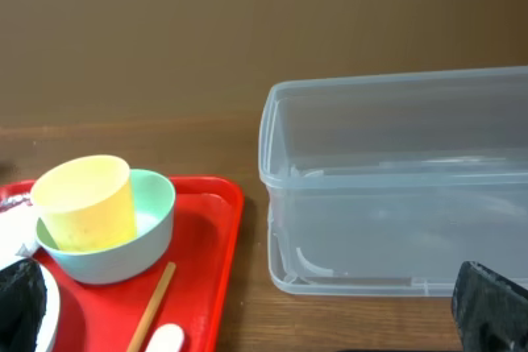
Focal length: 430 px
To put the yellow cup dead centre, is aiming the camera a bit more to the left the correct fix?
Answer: yes
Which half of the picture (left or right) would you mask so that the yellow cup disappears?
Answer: left
